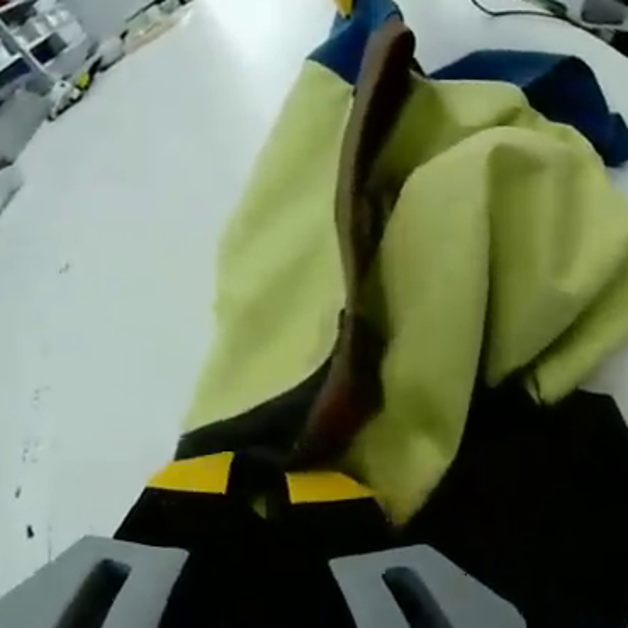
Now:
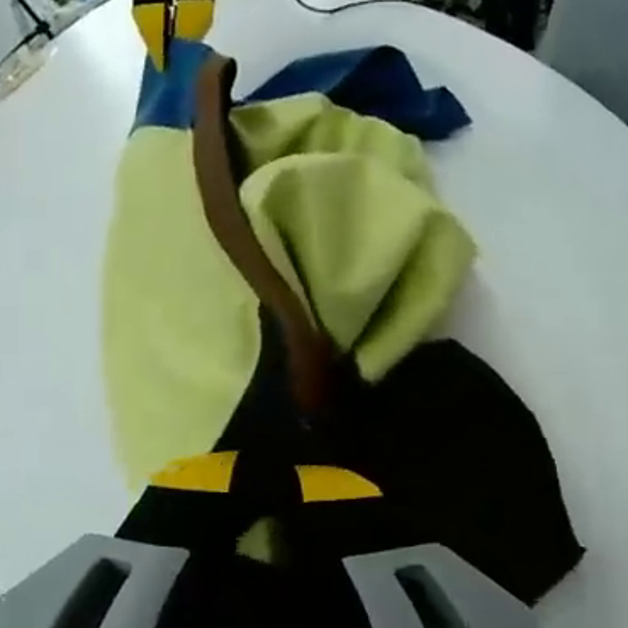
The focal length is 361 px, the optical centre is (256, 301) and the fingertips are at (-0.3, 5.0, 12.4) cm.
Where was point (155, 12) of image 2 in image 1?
out of view
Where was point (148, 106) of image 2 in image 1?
[329, 49]
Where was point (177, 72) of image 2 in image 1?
[363, 21]
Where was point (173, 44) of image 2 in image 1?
out of view
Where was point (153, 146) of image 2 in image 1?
[327, 94]
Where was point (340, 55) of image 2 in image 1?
[527, 54]
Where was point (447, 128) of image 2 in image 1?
[621, 156]
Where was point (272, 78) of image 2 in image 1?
[456, 62]
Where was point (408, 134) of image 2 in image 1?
[597, 152]
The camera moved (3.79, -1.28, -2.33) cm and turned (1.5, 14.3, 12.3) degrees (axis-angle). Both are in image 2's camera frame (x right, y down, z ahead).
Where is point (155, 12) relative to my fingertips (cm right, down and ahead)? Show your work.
Same point in image 1: out of view, so can't triangulate
Estimated depth ≈ 15.3 cm
Right of the camera ≈ -5.9 cm
Down from the camera ≈ -16.8 cm
Offset = (right, down, depth) - fingertips = (-5.9, -16.8, 15.3) - (-0.3, 5.0, 12.4) = (-5.6, -21.8, 2.9) cm
Between the fingers? no
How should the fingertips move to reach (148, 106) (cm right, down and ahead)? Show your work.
Same point in image 1: (329, 49)
Lens distortion: too large to triangulate
Estimated depth ≈ 17.6 cm
Right of the camera ≈ -6.1 cm
Down from the camera ≈ -11.1 cm
Offset = (right, down, depth) - fingertips = (-6.1, -11.1, 17.6) - (-0.3, 5.0, 12.4) = (-5.8, -16.1, 5.2) cm
Between the fingers? no
